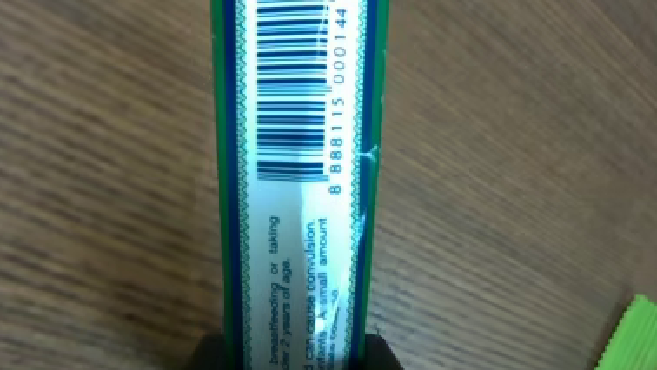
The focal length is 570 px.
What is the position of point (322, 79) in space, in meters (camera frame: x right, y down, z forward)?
(-0.001, -0.013, 0.067)

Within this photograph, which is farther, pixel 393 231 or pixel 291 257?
pixel 393 231

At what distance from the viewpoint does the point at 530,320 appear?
0.612 feet

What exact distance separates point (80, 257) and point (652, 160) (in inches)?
8.43

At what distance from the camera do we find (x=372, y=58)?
2.69 inches

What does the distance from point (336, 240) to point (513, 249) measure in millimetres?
122

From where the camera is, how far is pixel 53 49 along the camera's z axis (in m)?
0.106

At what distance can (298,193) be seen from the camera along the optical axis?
0.071m

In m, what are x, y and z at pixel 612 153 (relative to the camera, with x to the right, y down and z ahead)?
(0.104, -0.012, 0.213)

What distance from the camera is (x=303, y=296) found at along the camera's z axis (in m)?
0.076

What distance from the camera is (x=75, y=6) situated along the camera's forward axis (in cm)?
10.8

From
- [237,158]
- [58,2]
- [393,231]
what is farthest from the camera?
[393,231]

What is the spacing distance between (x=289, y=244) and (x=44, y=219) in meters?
0.059

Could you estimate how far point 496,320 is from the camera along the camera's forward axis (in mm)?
177

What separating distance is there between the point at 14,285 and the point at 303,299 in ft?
0.201

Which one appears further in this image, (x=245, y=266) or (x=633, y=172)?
(x=633, y=172)

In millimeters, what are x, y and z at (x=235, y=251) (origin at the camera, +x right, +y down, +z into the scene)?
(-12, 9, 74)

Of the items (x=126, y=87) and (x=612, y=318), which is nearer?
(x=126, y=87)

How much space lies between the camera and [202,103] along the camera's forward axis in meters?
0.123

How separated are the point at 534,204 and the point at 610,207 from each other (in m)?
0.044

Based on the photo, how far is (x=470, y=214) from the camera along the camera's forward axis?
170 mm

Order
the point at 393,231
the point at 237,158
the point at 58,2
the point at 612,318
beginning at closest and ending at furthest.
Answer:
the point at 237,158
the point at 58,2
the point at 393,231
the point at 612,318

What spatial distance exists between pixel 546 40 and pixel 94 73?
0.148 m
